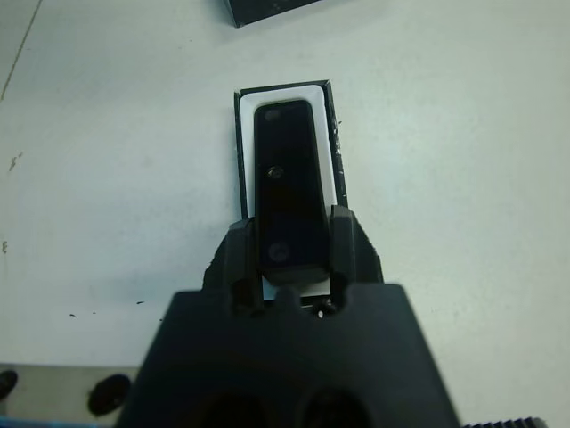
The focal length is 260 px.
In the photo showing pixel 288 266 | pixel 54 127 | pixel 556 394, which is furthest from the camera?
pixel 54 127

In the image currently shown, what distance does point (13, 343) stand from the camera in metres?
0.14

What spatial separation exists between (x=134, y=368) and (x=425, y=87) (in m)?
0.22

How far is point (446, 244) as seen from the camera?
0.14 m

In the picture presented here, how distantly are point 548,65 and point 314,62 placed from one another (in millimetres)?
142

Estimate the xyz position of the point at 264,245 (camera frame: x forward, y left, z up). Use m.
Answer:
(0.106, 0.012, -0.007)

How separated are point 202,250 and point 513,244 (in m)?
0.17

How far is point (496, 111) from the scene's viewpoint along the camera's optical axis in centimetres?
14.9

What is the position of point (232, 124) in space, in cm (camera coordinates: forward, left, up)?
(15.1, 3.6, 6.0)

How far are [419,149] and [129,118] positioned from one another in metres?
0.17

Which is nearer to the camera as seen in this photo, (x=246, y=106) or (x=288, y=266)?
(x=288, y=266)

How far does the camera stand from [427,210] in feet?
0.47

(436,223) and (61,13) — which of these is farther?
(61,13)

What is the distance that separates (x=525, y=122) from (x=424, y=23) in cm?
8.4

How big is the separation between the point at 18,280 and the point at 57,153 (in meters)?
0.07

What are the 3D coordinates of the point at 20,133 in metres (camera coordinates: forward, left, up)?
(0.154, 0.166, 0.058)

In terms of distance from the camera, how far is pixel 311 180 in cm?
11.3

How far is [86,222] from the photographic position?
5.70 inches

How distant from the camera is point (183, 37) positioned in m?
0.16

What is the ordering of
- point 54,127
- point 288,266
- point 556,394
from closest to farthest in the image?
point 288,266
point 556,394
point 54,127

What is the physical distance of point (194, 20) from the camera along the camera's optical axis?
0.16 metres

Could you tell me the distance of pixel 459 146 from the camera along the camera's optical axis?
0.15m
